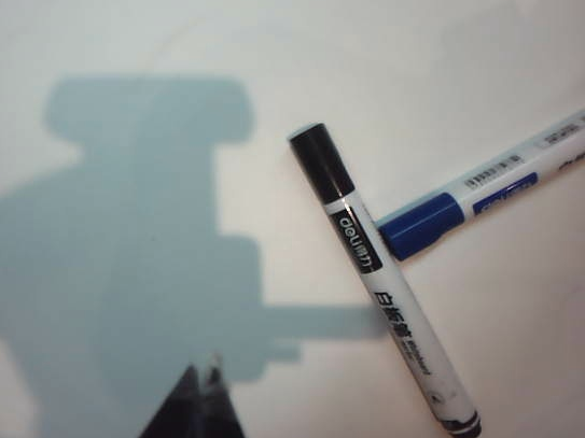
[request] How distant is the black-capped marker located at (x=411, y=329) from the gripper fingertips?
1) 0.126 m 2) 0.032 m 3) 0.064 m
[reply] 1)
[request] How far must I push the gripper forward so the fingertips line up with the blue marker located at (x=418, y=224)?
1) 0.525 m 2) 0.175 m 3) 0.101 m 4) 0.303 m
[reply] 3)
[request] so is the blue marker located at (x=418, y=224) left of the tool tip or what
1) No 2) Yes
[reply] 1)
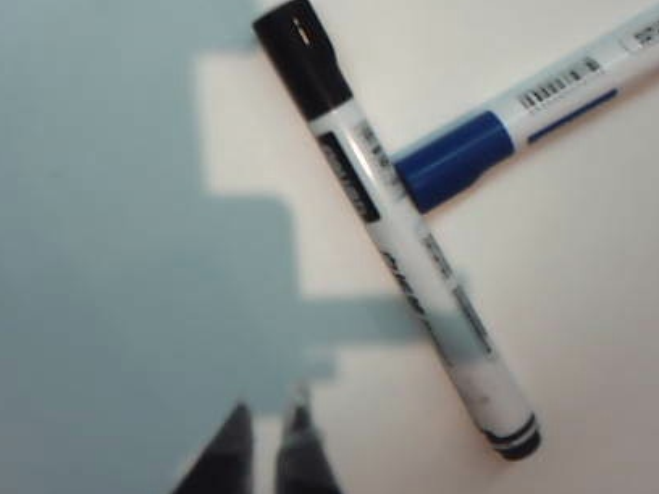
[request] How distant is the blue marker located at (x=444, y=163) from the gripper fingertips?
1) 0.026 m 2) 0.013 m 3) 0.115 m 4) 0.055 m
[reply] 3)
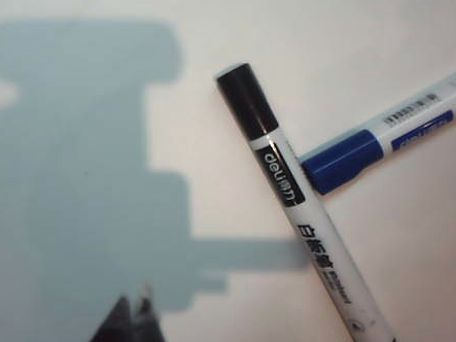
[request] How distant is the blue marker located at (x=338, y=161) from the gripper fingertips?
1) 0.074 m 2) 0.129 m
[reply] 2)
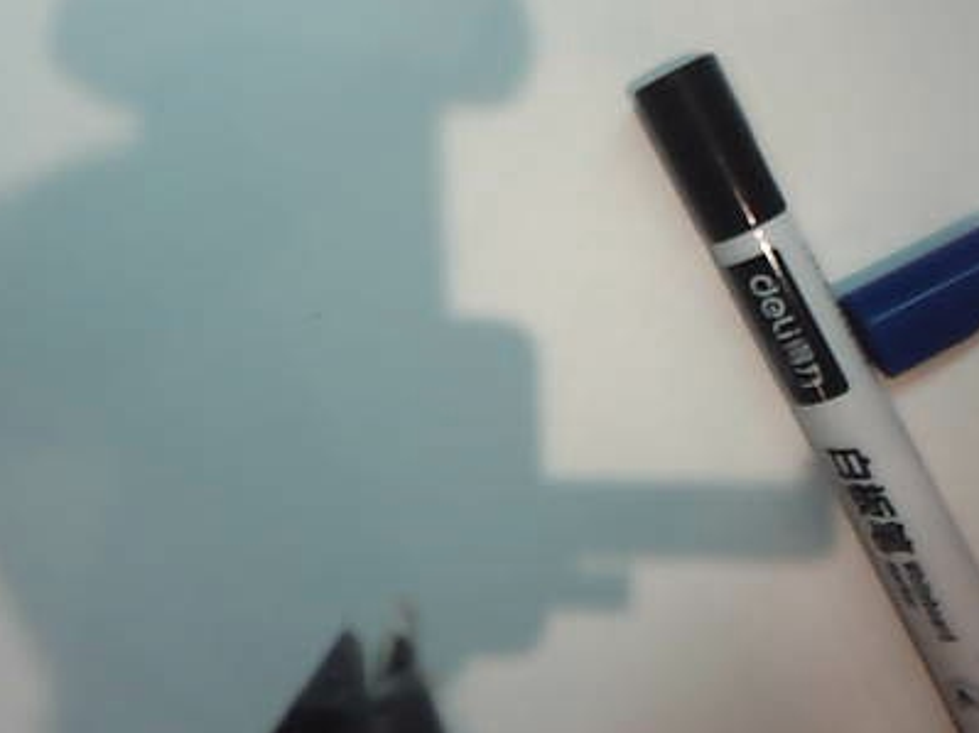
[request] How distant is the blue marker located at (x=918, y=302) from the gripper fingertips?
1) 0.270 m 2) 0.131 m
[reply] 2)
